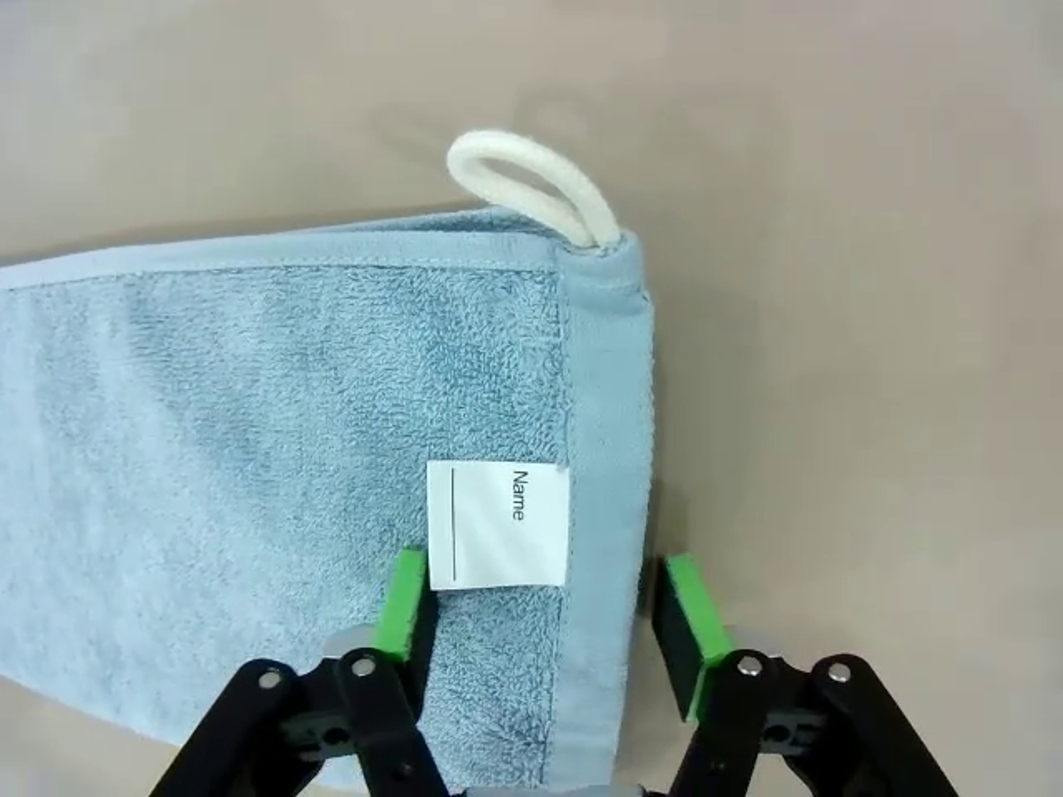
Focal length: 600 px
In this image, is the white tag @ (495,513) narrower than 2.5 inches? yes
